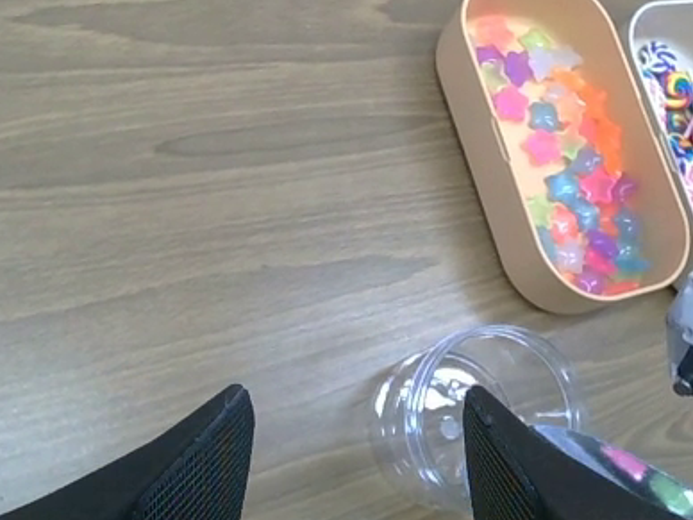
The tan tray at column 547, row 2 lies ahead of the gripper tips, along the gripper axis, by 0.323 m.
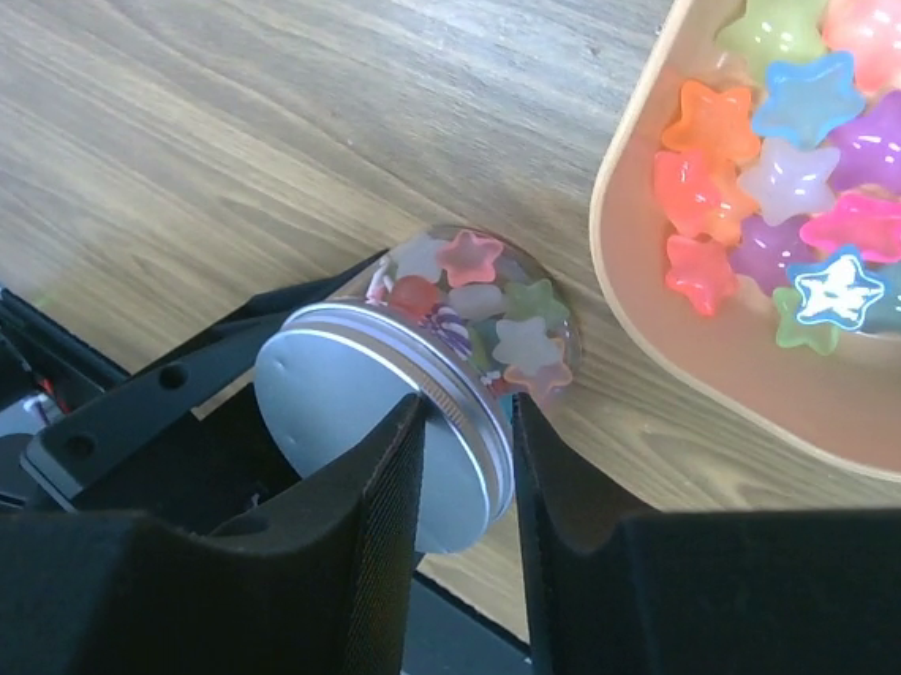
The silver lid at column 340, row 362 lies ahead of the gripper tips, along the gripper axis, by 0.015 m.
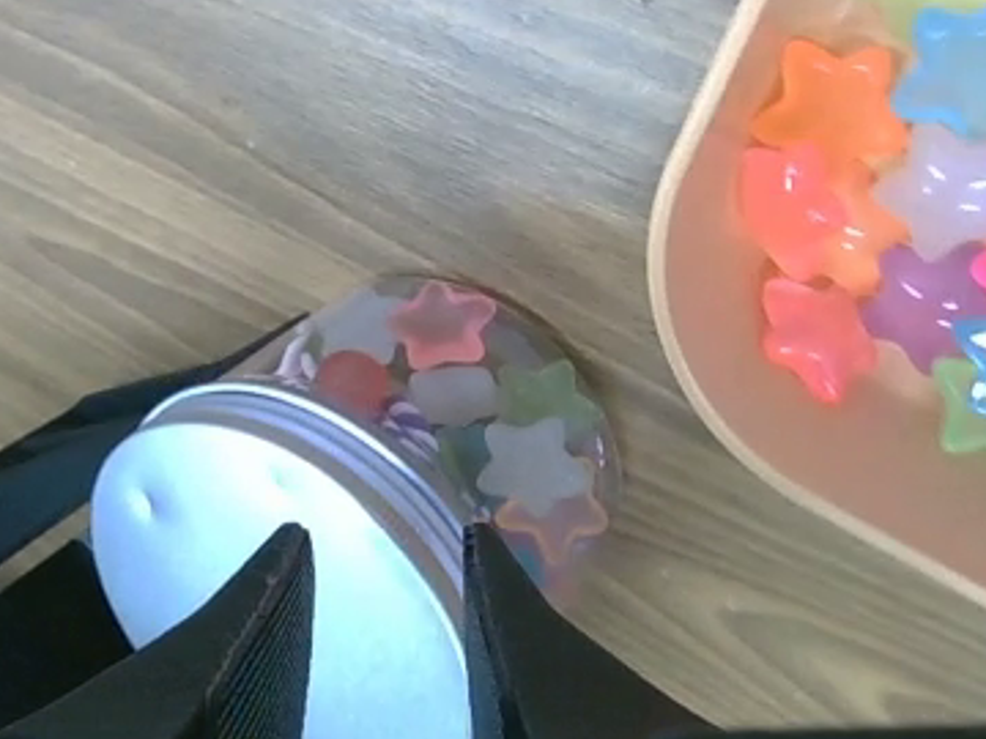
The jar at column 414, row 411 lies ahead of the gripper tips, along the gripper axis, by 0.044 m.
